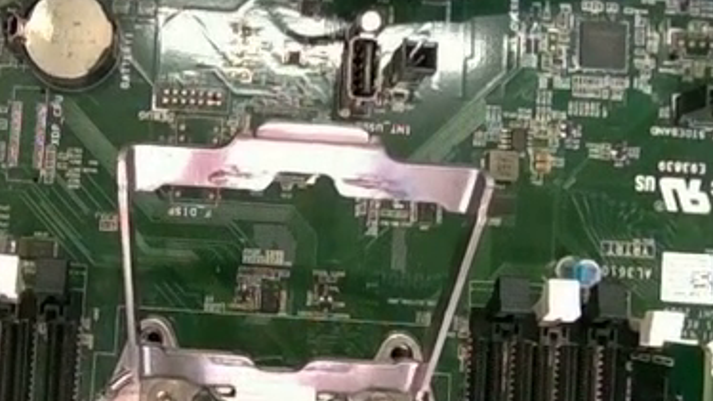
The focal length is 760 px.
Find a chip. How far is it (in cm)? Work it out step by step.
Location: (601, 39)
Opposite edges: (578, 46), (628, 46)
Size in the image = 628 - 578 = 50 px
Real size ~ 1.2 cm
Depth = focal length * real size / size in the image = 760 * 1.2 / 50 = 18.2 cm
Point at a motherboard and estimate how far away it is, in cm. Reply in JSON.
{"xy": [643, 380], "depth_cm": 15.7}
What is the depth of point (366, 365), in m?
0.166
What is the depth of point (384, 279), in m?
0.171
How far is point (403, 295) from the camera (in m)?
0.171
